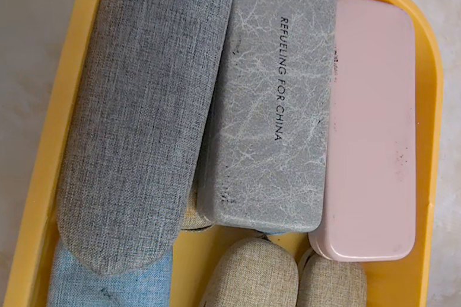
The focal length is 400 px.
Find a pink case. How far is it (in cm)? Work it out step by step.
Pixel: (365, 230)
Edges: (359, 260), (389, 4)
Size in pixels = sqrt((389 - 359)^2 + (260 - 4)^2) = 258 px
Actual size ≈ 16.1 cm
Distance = focal length * actual size / size in pixels = 400 * 16.1 / 258 = 25.0 cm
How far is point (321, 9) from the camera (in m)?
0.234
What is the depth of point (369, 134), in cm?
25.8
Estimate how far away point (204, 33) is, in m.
0.189
